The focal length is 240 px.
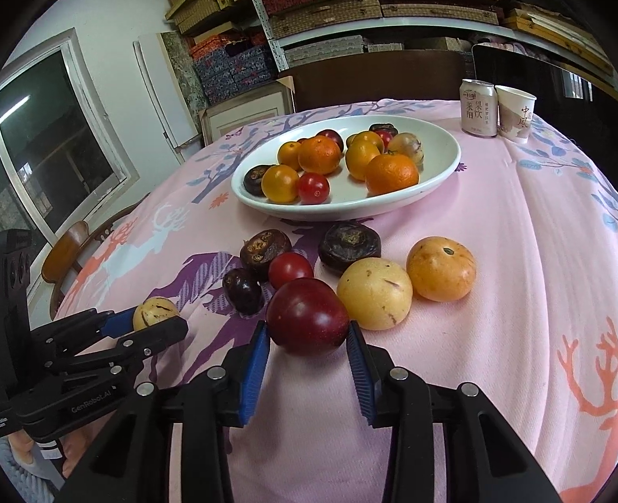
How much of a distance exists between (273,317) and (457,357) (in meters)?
0.098

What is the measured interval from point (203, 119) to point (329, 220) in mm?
1490

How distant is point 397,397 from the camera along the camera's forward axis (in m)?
0.064

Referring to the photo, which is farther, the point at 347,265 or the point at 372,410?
the point at 347,265

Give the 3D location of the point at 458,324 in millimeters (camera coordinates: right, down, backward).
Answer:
(85, 40, -115)

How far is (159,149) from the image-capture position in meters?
1.128

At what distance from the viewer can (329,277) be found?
16.6 centimetres

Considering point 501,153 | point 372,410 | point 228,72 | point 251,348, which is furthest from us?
point 228,72

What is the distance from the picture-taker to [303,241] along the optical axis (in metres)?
0.201

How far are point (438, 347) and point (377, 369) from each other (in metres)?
0.057

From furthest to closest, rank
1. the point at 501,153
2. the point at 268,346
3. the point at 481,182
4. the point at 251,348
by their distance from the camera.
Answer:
the point at 501,153
the point at 481,182
the point at 268,346
the point at 251,348

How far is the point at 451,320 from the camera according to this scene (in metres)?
0.119

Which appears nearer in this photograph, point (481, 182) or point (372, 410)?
point (372, 410)

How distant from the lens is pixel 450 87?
0.736 meters

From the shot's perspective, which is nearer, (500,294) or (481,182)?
(500,294)

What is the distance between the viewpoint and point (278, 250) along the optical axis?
0.174 metres

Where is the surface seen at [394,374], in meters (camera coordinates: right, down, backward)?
(0.029, 0.041, -0.071)

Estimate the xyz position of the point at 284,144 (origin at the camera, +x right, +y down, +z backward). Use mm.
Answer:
(-28, -127, -270)

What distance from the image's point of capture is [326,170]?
0.246 m

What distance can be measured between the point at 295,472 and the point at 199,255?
0.209m

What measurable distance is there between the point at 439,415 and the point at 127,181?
58.61 inches

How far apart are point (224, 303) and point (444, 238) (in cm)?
16.2

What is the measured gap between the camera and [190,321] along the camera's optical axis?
173 millimetres
